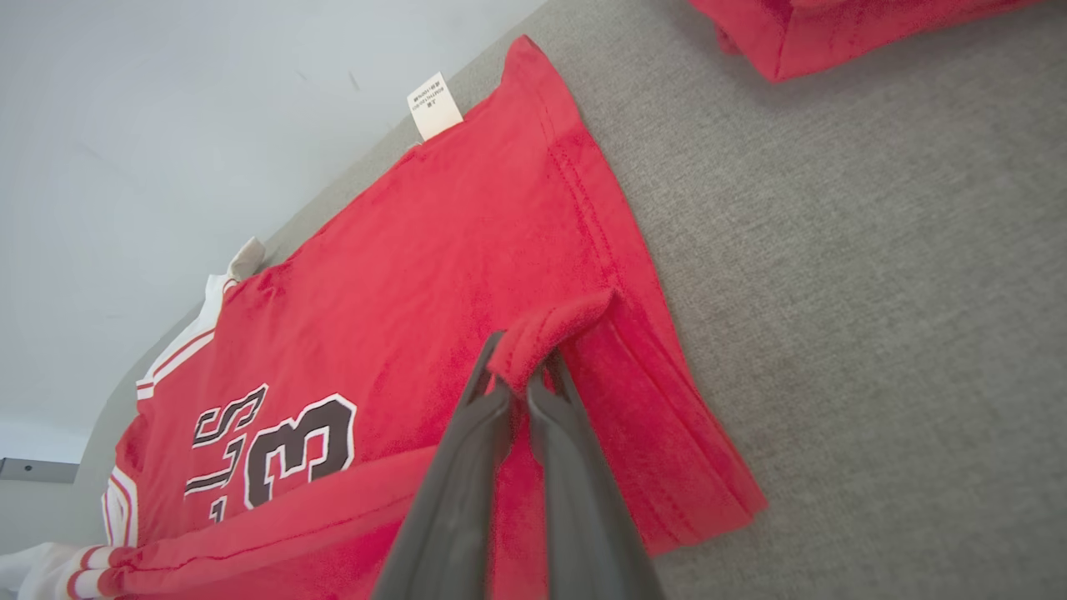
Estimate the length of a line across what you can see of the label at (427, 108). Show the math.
Real span ≈ 2.6 cm
Edge pixels: (413, 116), (451, 97)
Span in the image = sqrt((451 - 413)^2 + (116 - 97)^2) = 42 px
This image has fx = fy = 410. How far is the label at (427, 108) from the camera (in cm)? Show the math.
Distance from the camera = focal length * real span / span in the image = 410 * 2.6 / 42 = 25.4 cm
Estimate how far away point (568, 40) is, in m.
0.222
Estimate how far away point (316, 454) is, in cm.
18.9
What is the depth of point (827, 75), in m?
0.132
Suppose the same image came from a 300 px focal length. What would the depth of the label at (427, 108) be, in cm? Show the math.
Distance from the camera = focal length * real span / span in the image = 300 * 2.6 / 42 = 18.6 cm
